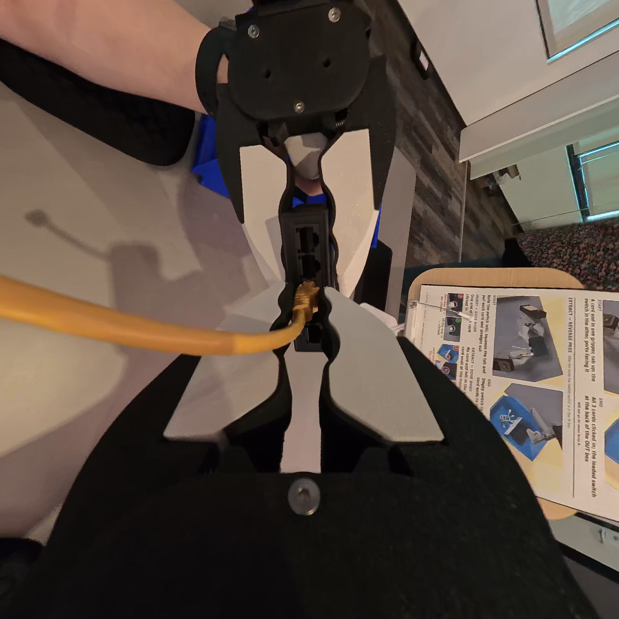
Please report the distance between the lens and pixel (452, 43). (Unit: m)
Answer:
2.278 m
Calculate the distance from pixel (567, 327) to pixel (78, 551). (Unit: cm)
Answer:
52.3 cm
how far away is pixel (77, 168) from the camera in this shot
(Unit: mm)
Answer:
286 mm
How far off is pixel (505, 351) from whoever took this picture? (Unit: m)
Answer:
0.405 m
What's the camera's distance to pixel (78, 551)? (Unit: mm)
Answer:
44 mm
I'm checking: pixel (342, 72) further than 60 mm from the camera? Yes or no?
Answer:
yes
